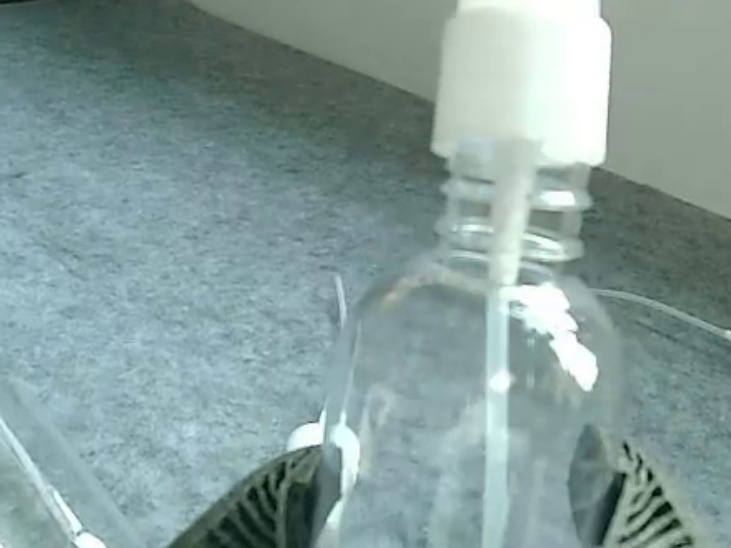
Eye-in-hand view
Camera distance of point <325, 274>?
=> Estimated at 369mm.
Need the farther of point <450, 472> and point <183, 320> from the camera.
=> I think point <183, 320>.
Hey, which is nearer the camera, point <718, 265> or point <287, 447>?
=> Closer: point <287, 447>
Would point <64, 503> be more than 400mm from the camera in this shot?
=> Nope.
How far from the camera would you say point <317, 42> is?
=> Close to 623mm.
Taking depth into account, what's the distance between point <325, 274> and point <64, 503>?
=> Approximately 159mm.
